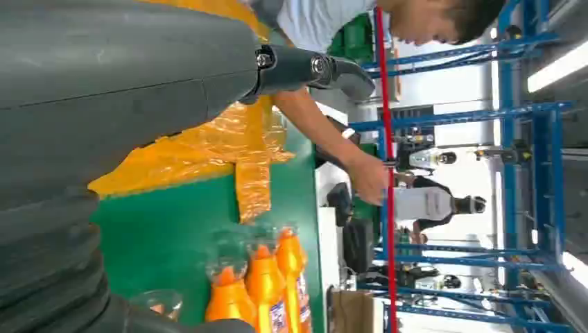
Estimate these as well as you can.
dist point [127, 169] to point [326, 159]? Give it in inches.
25.8 in
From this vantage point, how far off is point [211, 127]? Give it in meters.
0.460 m
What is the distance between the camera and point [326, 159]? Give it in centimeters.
92.2 cm
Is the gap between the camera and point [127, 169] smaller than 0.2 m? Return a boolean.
false
